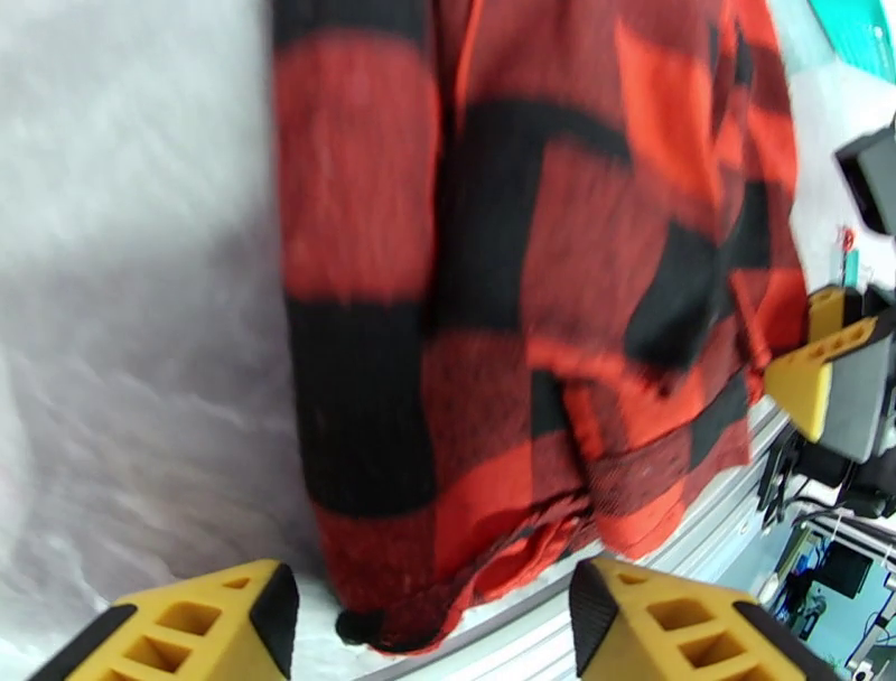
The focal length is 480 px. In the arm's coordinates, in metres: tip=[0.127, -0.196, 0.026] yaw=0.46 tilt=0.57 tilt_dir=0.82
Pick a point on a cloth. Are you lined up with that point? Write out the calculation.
Cloth: at (542, 278)
Where the gripper would land: (447, 582)
Error right in the image: about 0.013 m
Error up in the image: about 0.063 m
Image right, in the arm's axes = (cos(yaw), sin(yaw)) = (cos(0.46), sin(0.46)) = (0.896, 0.444)
Image up, in the arm's axes = (-sin(yaw), cos(yaw)) = (-0.444, 0.896)
Move = error right * image right + error up * image up = 0.013 * (0.896, 0.444) + 0.063 * (-0.444, 0.896) = (-0.016, 0.062) m
New position = tip + move = (0.127, -0.196) + (-0.016, 0.062) = (0.111, -0.134) m
Length of the move = sqrt((-0.016)^2 + 0.062^2) = 0.064 m
Lined up (within 0.02 m)? 0.064 >= 0.02, so no
